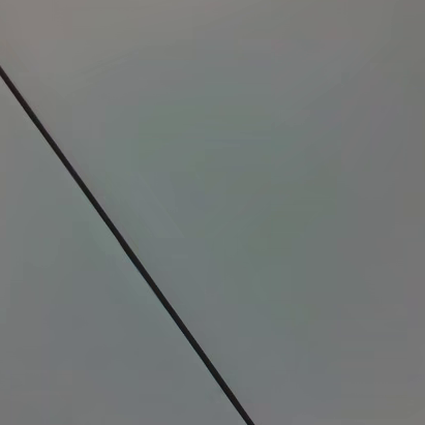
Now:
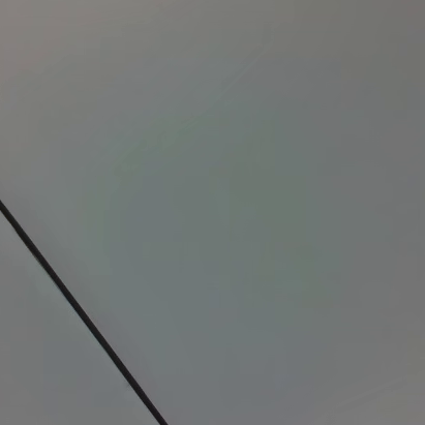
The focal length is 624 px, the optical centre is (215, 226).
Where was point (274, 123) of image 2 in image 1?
[364, 143]
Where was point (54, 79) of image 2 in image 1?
[156, 103]
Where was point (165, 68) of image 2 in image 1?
[259, 91]
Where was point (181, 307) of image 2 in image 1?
[272, 319]
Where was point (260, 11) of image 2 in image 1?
[351, 35]
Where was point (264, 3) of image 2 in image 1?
[355, 27]
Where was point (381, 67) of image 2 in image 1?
out of view
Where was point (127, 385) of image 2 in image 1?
[221, 391]
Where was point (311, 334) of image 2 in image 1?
[401, 349]
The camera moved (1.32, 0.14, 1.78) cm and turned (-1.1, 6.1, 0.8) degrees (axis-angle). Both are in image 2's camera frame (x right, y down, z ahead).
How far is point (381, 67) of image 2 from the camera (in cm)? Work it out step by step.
Same point in image 1: out of view, so can't triangulate
Depth ~ 36.0 cm
